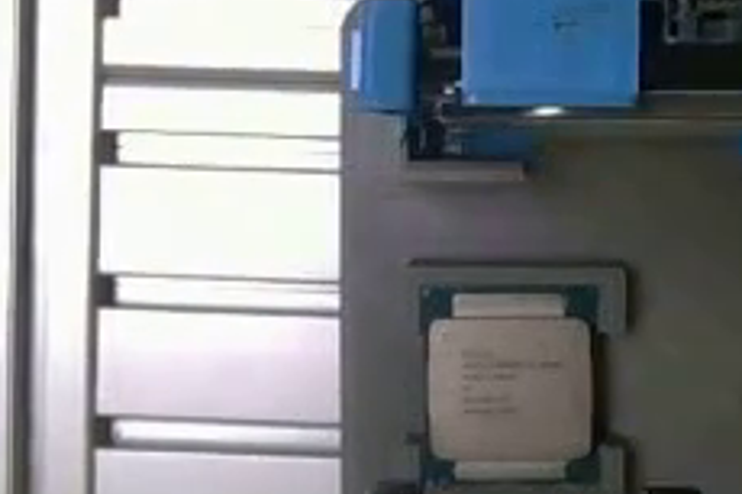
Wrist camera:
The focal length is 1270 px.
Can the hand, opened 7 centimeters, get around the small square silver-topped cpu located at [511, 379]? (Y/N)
Y
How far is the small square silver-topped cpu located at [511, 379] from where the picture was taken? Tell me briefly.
Depth: 32.8 centimeters.
